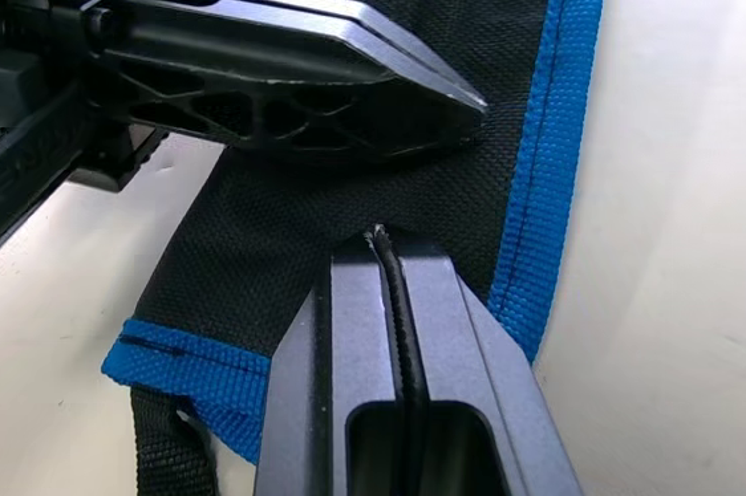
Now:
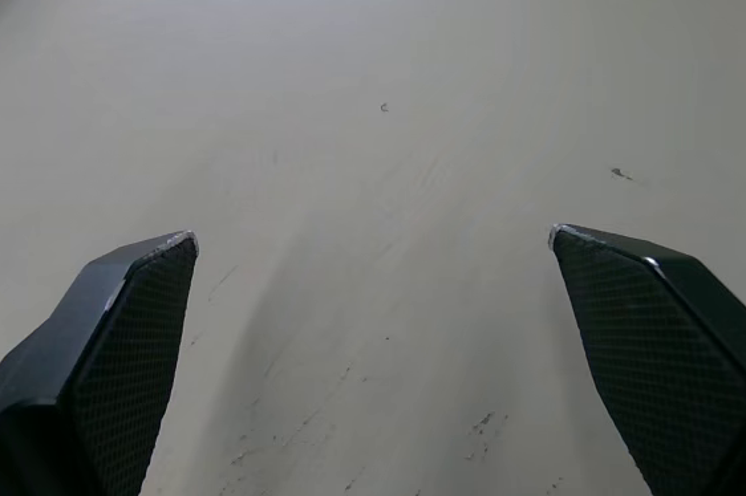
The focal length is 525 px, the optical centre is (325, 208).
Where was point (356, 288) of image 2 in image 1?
out of view
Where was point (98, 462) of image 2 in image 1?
on the gripper
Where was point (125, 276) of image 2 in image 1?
on the gripper
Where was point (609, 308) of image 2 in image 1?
on the gripper
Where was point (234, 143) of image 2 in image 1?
out of view
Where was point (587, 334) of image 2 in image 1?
on the gripper
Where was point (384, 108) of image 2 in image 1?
out of view
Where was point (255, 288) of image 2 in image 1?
out of view
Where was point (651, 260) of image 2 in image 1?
on the gripper
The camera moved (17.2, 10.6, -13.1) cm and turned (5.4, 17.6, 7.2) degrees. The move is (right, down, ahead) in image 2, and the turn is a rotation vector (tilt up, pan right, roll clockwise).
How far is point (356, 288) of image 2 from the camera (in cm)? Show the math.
Match in image 1: out of view, so can't triangulate
Depth by eye ≈ 12.5 cm
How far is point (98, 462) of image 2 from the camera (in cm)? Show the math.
Match in image 1: it moves with the camera, so can't triangulate
Depth by eye ≈ 6.0 cm
